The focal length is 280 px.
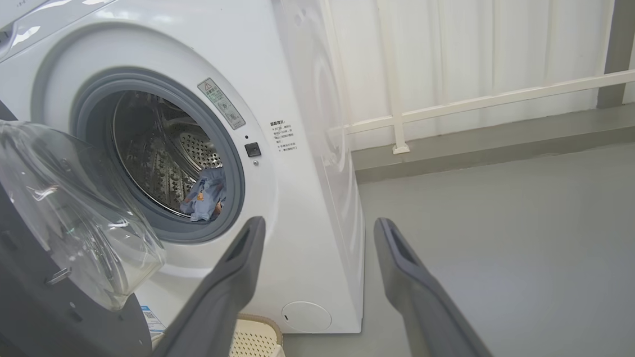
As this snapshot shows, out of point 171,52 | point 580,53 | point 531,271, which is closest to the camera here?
point 171,52

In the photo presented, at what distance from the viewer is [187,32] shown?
1.138 ft

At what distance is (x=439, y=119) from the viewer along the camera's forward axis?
122.3cm

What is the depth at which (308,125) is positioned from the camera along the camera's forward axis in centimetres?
39.5

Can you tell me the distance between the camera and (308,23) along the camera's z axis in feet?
1.552

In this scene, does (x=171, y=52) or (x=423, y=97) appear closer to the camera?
(x=171, y=52)

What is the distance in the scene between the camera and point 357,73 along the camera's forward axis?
1.114 m

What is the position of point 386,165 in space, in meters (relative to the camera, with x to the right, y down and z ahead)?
(0.281, -0.052, 1.134)

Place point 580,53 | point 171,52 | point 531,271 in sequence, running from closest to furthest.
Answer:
point 171,52 < point 531,271 < point 580,53

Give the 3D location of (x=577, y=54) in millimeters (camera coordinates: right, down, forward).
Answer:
(950, -453, 977)

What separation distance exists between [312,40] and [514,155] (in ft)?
3.189

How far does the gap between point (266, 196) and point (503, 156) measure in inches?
40.22

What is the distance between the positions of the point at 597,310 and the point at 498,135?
80.6 centimetres

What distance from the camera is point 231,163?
444 millimetres

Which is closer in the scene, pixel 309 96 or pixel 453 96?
pixel 309 96

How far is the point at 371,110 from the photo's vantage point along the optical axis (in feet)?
3.844

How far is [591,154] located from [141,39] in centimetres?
135.5

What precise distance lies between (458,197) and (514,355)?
0.554 meters

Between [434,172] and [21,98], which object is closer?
[21,98]

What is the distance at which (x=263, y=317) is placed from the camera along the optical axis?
1.870ft

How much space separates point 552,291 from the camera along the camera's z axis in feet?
1.824

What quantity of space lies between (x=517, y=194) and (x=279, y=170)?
0.836 m

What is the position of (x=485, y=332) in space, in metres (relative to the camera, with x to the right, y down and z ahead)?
(0.318, 0.292, 0.513)
